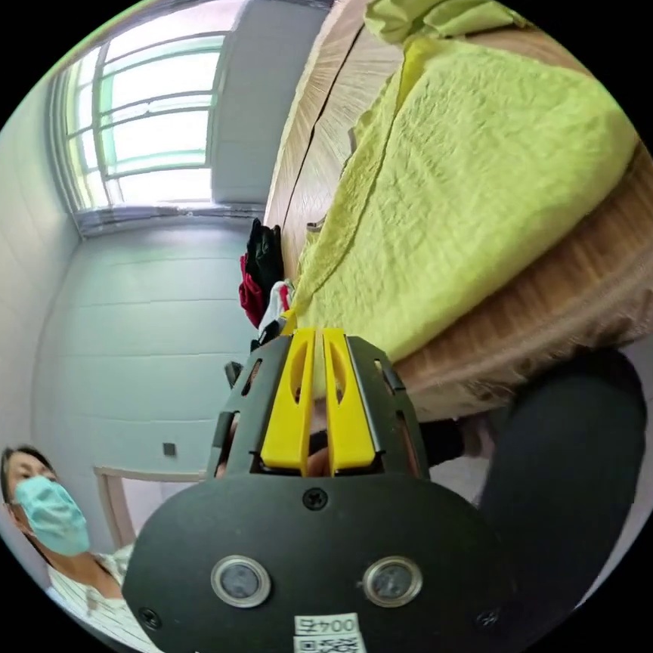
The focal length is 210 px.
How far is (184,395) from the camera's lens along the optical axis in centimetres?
180.0

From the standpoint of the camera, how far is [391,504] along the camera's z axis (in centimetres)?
4.0

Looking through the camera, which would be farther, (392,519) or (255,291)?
(255,291)

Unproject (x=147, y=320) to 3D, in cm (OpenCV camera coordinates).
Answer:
(-206.9, -10.2, 191.5)

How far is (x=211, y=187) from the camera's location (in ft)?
7.610

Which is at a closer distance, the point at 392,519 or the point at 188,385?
the point at 392,519

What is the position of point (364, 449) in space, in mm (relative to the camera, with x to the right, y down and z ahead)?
(13, 39, 60)

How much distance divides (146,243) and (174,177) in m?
1.010

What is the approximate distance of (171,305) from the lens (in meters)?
2.105

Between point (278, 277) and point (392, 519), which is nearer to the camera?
point (392, 519)

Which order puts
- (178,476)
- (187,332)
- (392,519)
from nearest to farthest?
(392,519) < (178,476) < (187,332)

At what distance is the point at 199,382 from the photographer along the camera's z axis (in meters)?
1.915

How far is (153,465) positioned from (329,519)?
8.302ft

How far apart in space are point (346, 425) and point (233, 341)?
241.4 centimetres

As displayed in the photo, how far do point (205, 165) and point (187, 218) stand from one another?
34.17 inches

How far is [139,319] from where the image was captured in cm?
188.3

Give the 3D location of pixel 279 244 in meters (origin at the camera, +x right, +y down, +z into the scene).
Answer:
(-0.261, -0.460, 1.119)

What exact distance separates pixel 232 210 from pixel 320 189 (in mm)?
2799

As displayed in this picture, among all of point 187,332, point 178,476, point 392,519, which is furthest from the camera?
point 187,332

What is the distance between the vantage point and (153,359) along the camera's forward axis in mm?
1801

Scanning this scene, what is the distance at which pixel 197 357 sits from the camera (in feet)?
6.585

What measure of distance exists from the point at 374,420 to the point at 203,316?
8.490ft

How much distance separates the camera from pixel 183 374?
1877mm
